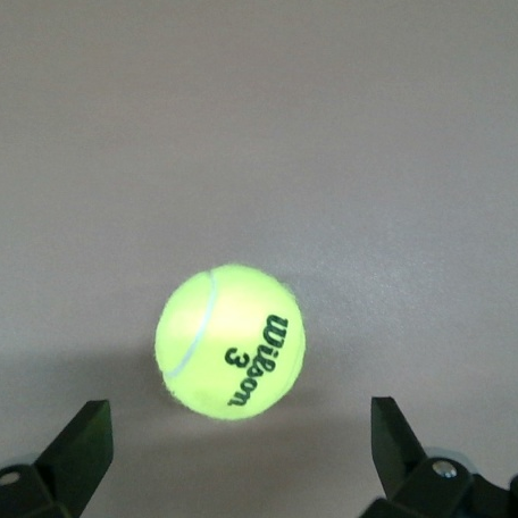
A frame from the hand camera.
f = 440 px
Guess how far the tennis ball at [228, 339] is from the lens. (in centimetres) 17.3
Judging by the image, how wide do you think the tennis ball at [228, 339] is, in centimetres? 6.4
